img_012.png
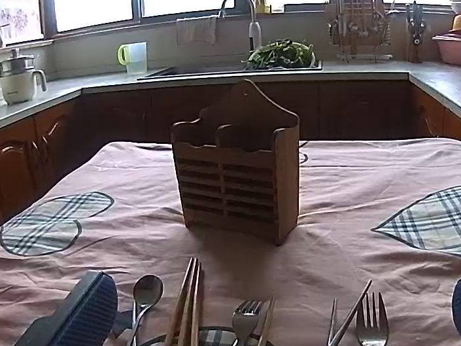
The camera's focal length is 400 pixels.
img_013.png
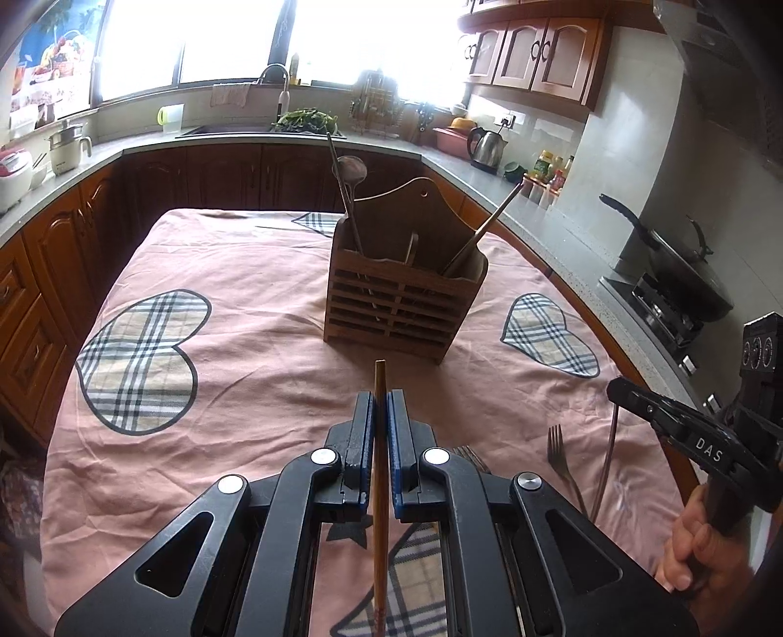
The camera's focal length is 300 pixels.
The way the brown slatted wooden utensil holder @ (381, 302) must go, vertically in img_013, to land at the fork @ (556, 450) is down.
